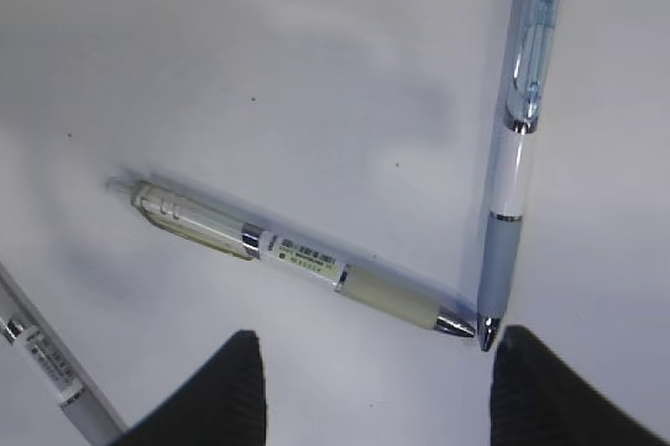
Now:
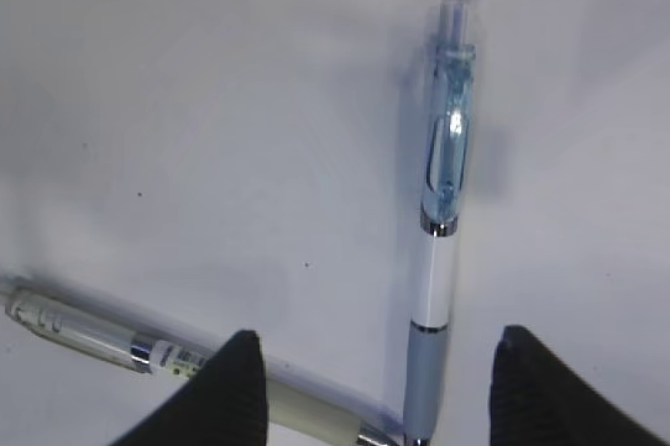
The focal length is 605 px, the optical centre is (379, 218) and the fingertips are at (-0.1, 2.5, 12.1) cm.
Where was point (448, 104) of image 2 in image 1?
[538, 12]
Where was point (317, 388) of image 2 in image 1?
[399, 277]
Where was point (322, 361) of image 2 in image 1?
[404, 252]
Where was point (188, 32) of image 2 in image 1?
out of view
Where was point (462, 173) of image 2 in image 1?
[544, 77]
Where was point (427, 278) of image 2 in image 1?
[507, 172]
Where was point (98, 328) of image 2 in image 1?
[212, 218]
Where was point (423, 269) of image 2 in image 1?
[503, 165]
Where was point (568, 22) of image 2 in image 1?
out of view
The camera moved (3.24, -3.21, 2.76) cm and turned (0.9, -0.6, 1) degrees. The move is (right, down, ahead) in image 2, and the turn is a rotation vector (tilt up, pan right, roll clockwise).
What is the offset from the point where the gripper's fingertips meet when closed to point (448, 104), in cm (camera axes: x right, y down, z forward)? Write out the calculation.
Same point in image 1: (538, 12)
Lens distortion: small
Corrected for the turn = (538, 12) rotated by (-0.9, 0.6, -1) degrees = (540, 19)
Parallax in x = 540 − 448 = 92 px
Pixels from centre = 540 − 379 = 161 px
Depth = (focal length × move right − pixels from centre × move ahead) ÷ parallax = (605 × 3.24 − 161 × 2.76) ÷ 92 = (1960.2 − 444.36) ÷ 92 = 1515.84 ÷ 92 = 16.5 cm
Right of the camera = (x − centre x) × depth ÷ focal length = (448 − 379) × 16.5 ÷ 605 = 1.9 cm
Down from the camera = (y − centre y) × depth ÷ focal length = (104 − 218) × 16.5 ÷ 605 = -3.1 cm
Offset = (right, down, depth) − fingertips = (1.9, -3.1, 16.5) − (-0.1, 2.5, 12.1) = (2.0, -5.6, 4.4) cm
Would closing now pinch that exact spot? no
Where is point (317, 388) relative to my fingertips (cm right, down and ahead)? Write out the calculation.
Same point in image 1: (399, 277)
Lens distortion: small
Corrected for the turn = (399, 277) rotated by (-0.9, 0.6, -1) degrees = (406, 286)
Parallax in y = 286 − 388 = -102 px
Pixels from centre = 286 − 218 = 68 px
Depth = (focal length × move down − pixels from centre × move ahead) ÷ parallax = (605 × (-3.21) − 68 × 2.76) ÷ (-102) = (-1942.05 − 187.68) ÷ (-102) = -2129.73 ÷ (-102) = 20.9 cm
Right of the camera = (x − centre x) × depth ÷ focal length = (317 − 379) × 20.9 ÷ 605 = -2.1 cm
Down from the camera = (y − centre y) × depth ÷ focal length = (388 − 218) × 20.9 ÷ 605 = 5.9 cm
Offset = (right, down, depth) − fingertips = (-2.1, 5.9, 20.9) − (-0.1, 2.5, 12.1) = (-2.0, 3.4, 8.8) cm
Would closing now pinch that exact spot? no
